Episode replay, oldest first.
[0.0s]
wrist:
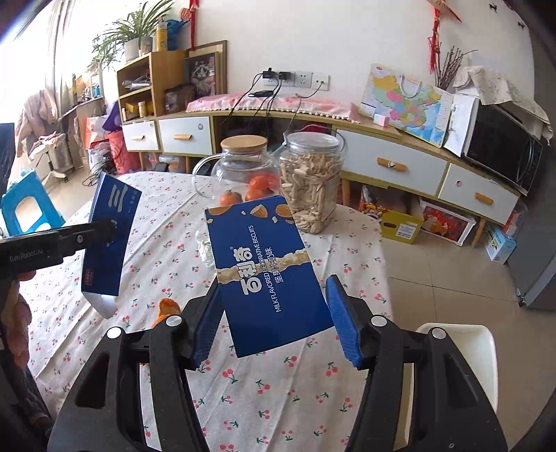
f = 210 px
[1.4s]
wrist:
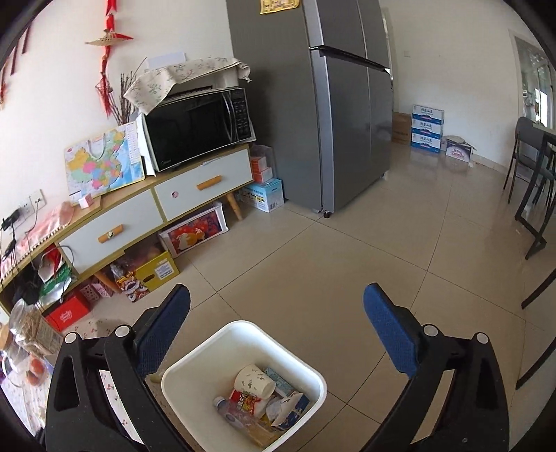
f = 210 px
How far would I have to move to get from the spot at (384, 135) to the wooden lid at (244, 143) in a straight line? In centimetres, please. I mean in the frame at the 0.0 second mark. I'd say 58 centimeters.
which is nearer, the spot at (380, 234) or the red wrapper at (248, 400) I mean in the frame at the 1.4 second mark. I'd say the red wrapper at (248, 400).
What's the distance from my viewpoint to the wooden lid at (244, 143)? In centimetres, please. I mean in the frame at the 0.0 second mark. Close to 35 centimeters.
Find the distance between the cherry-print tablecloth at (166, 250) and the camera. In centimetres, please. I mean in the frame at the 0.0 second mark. It's roughly 32 centimeters from the lens.
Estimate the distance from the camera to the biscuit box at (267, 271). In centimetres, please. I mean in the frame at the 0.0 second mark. It's roughly 11 centimeters from the lens.
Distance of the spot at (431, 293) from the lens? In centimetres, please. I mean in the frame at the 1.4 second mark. Somewhere near 60 centimeters.
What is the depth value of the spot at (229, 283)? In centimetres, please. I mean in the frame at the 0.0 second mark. Approximately 11 centimeters.
